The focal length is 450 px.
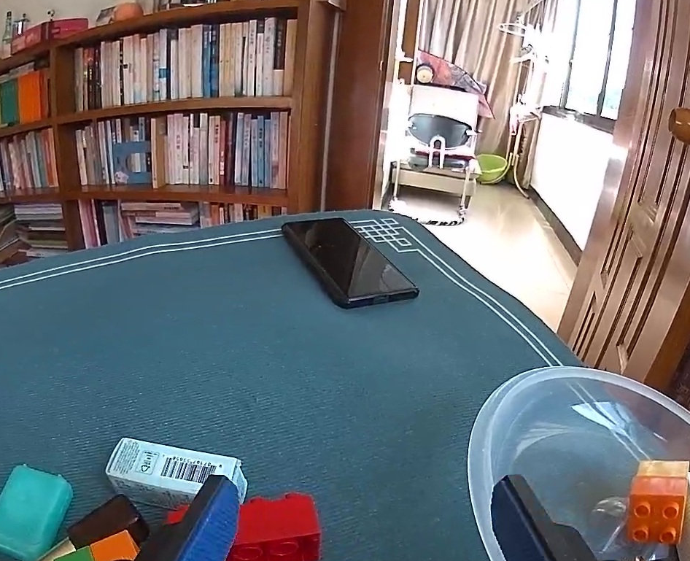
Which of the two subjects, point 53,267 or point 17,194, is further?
point 17,194

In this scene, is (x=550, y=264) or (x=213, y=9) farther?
(x=550, y=264)

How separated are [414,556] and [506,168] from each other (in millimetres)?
4539

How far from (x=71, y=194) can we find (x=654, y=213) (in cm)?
157.5

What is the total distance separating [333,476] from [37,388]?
21.2 centimetres

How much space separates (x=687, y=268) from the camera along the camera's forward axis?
19.64 inches

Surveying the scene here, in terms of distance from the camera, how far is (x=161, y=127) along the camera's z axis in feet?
3.781

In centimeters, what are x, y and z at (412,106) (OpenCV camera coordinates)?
(62.4, -170.0, 408.5)

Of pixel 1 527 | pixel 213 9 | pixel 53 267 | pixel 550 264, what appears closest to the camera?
pixel 1 527

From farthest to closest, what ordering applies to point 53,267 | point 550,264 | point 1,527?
point 550,264
point 53,267
point 1,527

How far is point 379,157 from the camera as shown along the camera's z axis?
4.323 feet

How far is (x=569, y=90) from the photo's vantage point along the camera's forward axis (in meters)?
3.505

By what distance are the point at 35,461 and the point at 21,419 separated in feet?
0.139

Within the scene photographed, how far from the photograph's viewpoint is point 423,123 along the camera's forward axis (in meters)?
2.868

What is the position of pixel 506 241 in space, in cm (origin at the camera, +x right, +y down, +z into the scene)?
(109.0, -29.6, 292.2)

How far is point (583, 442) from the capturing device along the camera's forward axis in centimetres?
23.7

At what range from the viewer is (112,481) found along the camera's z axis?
180mm

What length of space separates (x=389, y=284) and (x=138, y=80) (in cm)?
113.1

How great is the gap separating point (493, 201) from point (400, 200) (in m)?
0.985

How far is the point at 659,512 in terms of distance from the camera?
0.160 m

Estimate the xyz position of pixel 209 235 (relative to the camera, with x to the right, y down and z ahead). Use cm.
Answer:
(-14.6, -5.2, 47.2)

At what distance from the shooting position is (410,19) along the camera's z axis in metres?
3.829

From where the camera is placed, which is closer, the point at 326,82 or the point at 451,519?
the point at 451,519
